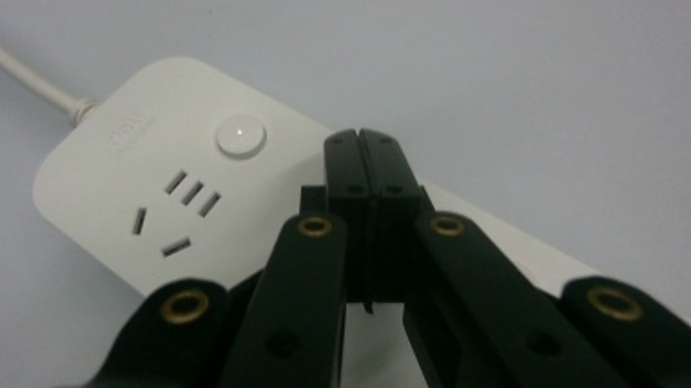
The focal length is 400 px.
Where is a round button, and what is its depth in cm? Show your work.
Location: (242, 129)
Edge pixels: (216, 137), (265, 137)
Apparent size = 265 - 216 = 49 px
Physical size ≈ 1.4 cm
Distance = focal length · physical size / apparent size = 400 · 1.4 / 49 = 11.4 cm
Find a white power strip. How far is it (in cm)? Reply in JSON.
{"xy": [169, 182], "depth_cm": 11.1}
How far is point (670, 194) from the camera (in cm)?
14.3
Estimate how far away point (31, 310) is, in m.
0.129
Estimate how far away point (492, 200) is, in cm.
14.3
